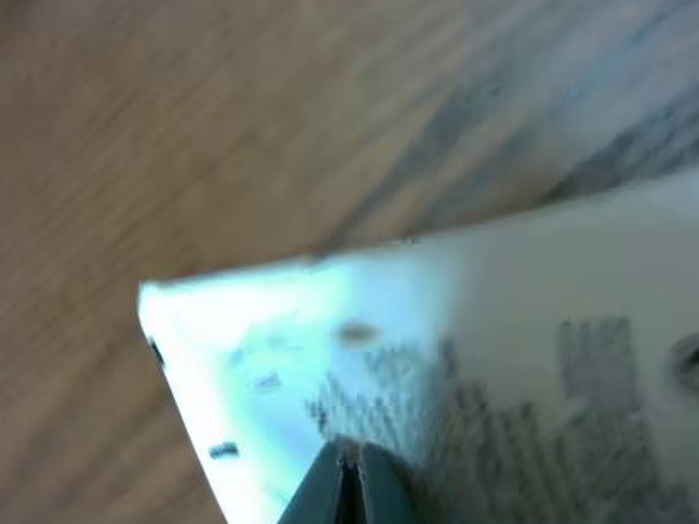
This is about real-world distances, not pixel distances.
So how far is the spot at column 132, row 403 from the spot at column 21, row 445? A rough figure will do.
=> about 4 cm
Report the depth value at the spot at column 132, row 403. A rough figure will do.
=> about 14 cm
Say the depth of the spot at column 686, row 420. A rough figure will do.
=> about 8 cm
Tell me the distance from the viewpoint to the spot at column 132, row 181. A rough figure will do.
=> about 13 cm
Along the viewing direction, how far away is the spot at column 627, row 474? A rough figure will do.
=> about 8 cm
Tell me how far into the scene the spot at column 206, row 125 sits, measured from the camera. A rough figure will do.
=> about 12 cm
Estimate the distance between the camera and the spot at column 551, row 140. A rough figure will do.
=> about 10 cm
Estimate the distance between the camera and the spot at column 21, row 445. A rough figure will do.
=> about 15 cm
